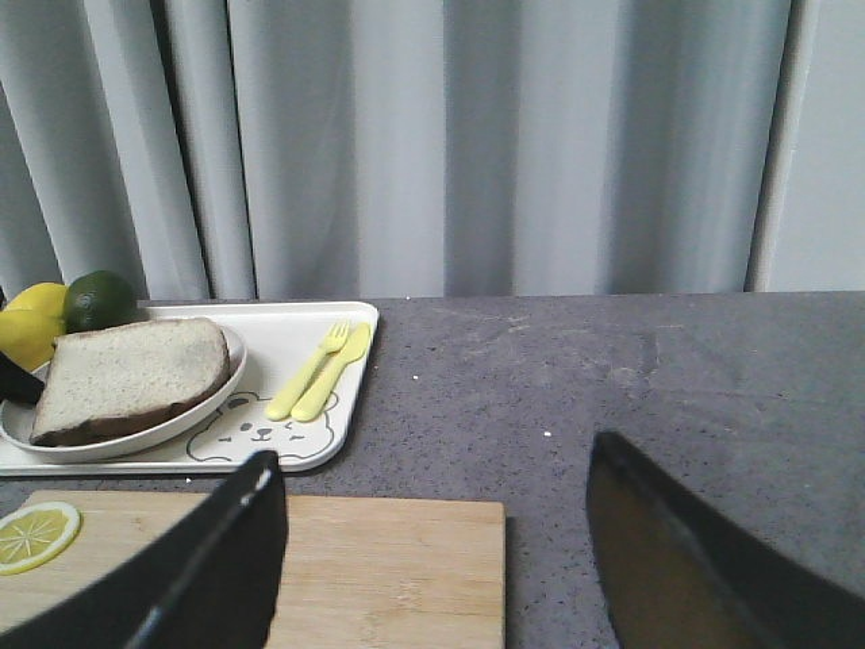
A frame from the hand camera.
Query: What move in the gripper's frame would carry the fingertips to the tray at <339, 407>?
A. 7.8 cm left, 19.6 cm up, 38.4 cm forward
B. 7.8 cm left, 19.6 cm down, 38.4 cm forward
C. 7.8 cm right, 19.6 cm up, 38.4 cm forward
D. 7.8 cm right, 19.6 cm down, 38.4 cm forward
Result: B
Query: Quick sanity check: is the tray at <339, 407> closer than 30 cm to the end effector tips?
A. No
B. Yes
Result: A
